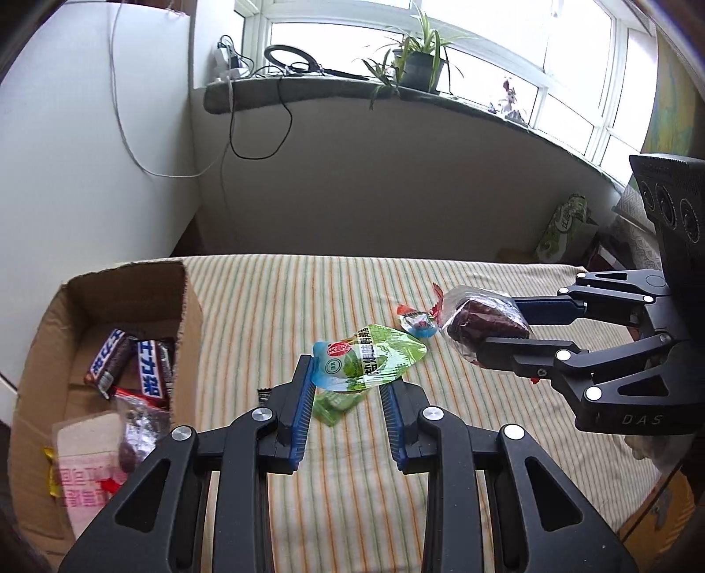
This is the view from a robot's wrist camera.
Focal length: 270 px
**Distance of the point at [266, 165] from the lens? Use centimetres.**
Roughly 56.5 centimetres from the viewpoint.

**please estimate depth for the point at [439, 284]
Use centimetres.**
Roughly 30.2 centimetres from the viewpoint.

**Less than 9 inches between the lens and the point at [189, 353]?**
Yes.

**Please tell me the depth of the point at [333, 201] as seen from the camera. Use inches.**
Looks like 25.6 inches.

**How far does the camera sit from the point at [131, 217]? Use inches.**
The camera is 12.8 inches from the point at [131, 217].

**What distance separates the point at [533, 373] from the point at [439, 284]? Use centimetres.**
Close to 21.4 centimetres.

